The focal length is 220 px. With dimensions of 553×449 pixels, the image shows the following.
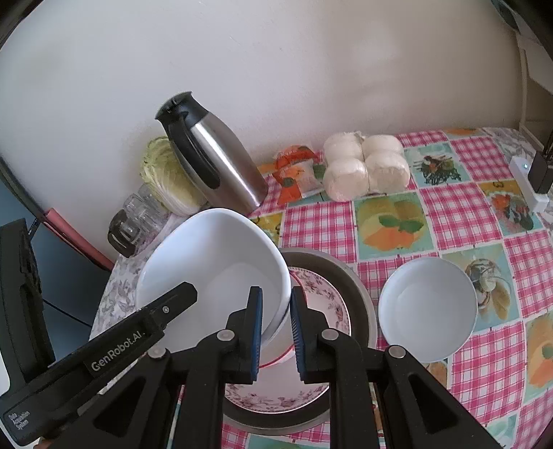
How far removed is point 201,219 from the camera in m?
0.151

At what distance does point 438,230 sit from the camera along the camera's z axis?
0.847 ft

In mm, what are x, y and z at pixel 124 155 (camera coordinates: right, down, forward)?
(-509, -240, 590)

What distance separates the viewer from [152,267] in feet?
0.467

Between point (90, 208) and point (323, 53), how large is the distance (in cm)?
120.0

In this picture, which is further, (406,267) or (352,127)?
(352,127)

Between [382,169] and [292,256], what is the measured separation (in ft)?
0.615

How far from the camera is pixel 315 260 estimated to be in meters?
0.266

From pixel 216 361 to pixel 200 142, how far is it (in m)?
0.354

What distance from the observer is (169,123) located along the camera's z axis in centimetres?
31.4

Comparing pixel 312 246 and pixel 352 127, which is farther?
pixel 352 127

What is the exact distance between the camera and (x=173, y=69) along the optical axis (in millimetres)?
379

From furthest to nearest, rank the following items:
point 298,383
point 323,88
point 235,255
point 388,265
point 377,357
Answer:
1. point 323,88
2. point 388,265
3. point 298,383
4. point 235,255
5. point 377,357

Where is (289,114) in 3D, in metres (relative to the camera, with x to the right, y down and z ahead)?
(0.030, -0.255, 0.466)

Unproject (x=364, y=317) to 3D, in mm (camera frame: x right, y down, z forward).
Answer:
(88, 91, 193)

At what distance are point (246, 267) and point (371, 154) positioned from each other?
272 mm

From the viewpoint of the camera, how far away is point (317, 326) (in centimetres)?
8.3

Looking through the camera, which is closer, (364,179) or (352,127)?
(364,179)

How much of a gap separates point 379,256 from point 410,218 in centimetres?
8.1

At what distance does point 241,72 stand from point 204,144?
0.671 feet

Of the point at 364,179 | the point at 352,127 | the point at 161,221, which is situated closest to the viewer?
the point at 364,179

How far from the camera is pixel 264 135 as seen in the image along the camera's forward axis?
1.694 ft

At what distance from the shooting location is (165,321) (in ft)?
0.373
